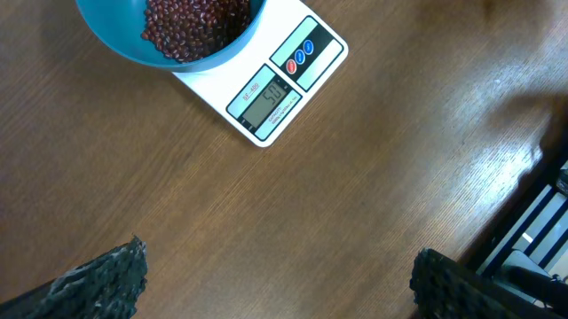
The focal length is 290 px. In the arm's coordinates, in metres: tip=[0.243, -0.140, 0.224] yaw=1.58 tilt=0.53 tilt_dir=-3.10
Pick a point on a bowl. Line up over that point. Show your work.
Bowl: pixel (115, 18)
Spot straight below the gripper: (287, 204)
Error right in the image ≈ -0.161 m
Error up in the image ≈ 0.177 m
Image right, in the arm's axes = (cos(yaw), sin(yaw)) = (cos(1.58), sin(1.58)) = (-0.009, 1.000)
Image up, in the arm's axes = (-sin(yaw), cos(yaw)) = (-1.000, -0.009)
Move = error right × image right + error up × image up = -0.161 × (-0.009, 1.000) + 0.177 × (-1.000, -0.009) = (-0.176, -0.163) m
Target = tip + move = (0.243, -0.140) + (-0.176, -0.163) = (0.067, -0.303) m
Length of the move = √((-0.176)² + (-0.163)²) = 0.240 m
Lined up already (within 0.02 m)? 0.240 ≥ 0.02, so no
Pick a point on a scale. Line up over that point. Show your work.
Scale: pixel (261, 87)
Spot straight below the gripper: (287, 204)
Error right in the image ≈ -0.030 m
Error up in the image ≈ 0.128 m
Image right, in the arm's axes = (cos(yaw), sin(yaw)) = (cos(1.58), sin(1.58)) = (-0.009, 1.000)
Image up, in the arm's axes = (-sin(yaw), cos(yaw)) = (-1.000, -0.009)
Move = error right × image right + error up × image up = -0.030 × (-0.009, 1.000) + 0.128 × (-1.000, -0.009) = (-0.128, -0.031) m
Target = tip + move = (0.243, -0.140) + (-0.128, -0.031) = (0.115, -0.171) m
Length of the move = √((-0.128)² + (-0.031)²) = 0.132 m
Lined up already (within 0.02 m)? 0.132 ≥ 0.02, so no
